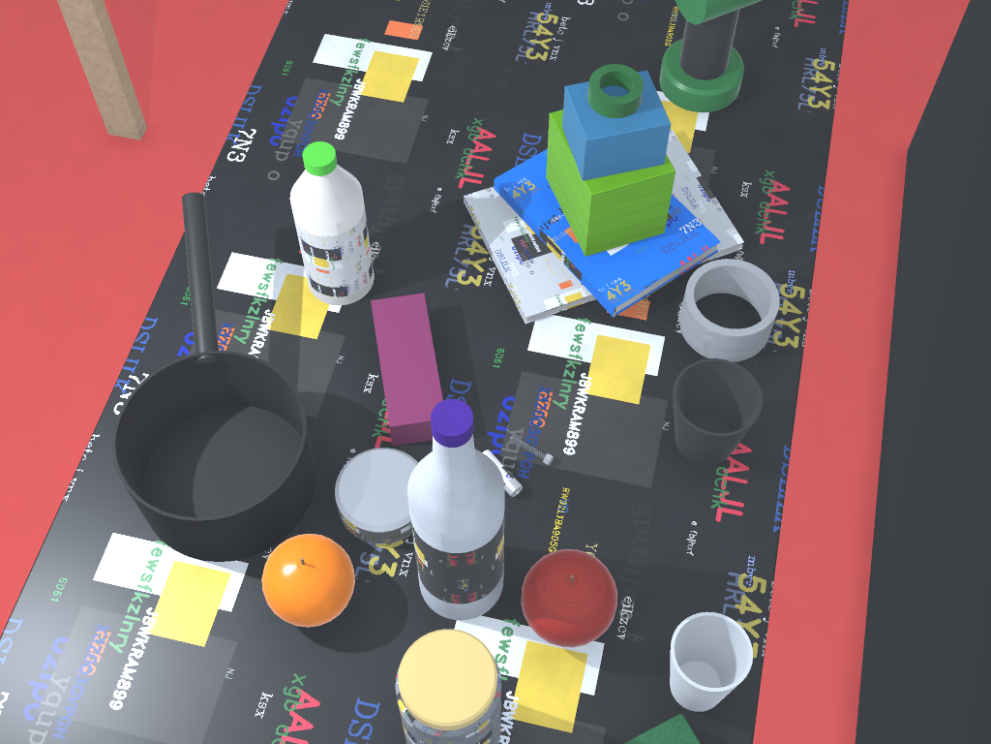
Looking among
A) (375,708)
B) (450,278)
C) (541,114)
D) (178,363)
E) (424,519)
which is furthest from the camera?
(541,114)

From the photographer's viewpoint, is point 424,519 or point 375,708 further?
point 375,708

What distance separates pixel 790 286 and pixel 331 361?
47.8 centimetres

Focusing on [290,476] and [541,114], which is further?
[541,114]

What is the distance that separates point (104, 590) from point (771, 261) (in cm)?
73.8

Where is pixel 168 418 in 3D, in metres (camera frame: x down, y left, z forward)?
(0.045, 0.310, 1.208)

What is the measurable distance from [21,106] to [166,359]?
167.1 cm

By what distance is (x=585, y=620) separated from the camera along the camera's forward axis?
106.1 centimetres

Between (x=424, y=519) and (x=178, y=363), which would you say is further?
(x=178, y=363)

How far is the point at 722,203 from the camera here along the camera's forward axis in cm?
137.1

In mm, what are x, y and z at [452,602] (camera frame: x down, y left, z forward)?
(197, 37, 1091)

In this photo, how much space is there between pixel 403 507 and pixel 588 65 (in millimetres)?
612

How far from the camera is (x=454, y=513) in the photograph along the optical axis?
957mm

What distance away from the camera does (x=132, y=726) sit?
107.9cm

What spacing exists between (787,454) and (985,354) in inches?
24.03

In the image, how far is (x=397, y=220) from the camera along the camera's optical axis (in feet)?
4.46

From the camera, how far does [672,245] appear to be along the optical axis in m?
1.31

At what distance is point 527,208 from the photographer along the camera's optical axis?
1.33 meters

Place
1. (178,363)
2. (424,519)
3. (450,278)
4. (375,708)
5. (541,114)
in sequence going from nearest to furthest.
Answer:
(424,519)
(375,708)
(178,363)
(450,278)
(541,114)

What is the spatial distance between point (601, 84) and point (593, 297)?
8.74 inches

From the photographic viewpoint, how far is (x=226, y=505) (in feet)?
3.88

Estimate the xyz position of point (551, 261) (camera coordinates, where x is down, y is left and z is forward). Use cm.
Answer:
(-11.5, -5.8, 131.7)

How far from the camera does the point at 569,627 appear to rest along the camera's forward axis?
1061 millimetres
